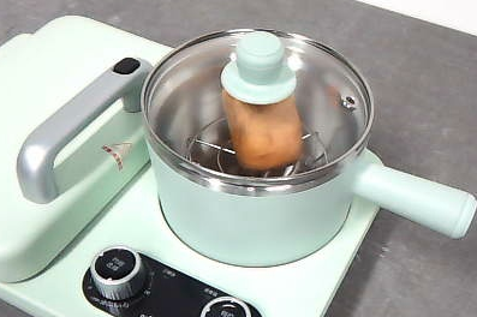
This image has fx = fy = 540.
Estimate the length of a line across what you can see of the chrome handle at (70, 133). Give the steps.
Physical size ≈ 13.1 cm
Endpoints: (22, 189), (137, 58)
Apparent size = √((137 − 22)² + (189 − 58)²) = 174 px
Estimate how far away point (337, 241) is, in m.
0.411
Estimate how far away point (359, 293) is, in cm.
44.9
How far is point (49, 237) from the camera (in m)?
0.370
